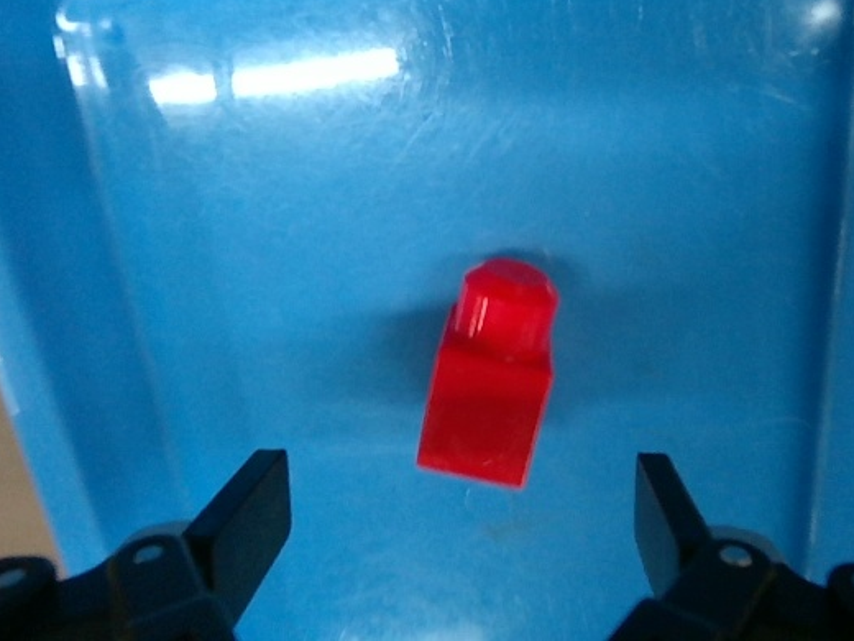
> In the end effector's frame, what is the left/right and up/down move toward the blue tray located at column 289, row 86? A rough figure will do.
The sideways and vertical offset from the gripper's axis to the blue tray located at column 289, row 86 is 5 cm left and 11 cm up.
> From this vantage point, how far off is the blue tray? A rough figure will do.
17 cm from the camera.
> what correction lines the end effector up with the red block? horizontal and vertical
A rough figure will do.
1 cm right and 3 cm up in the gripper's frame.
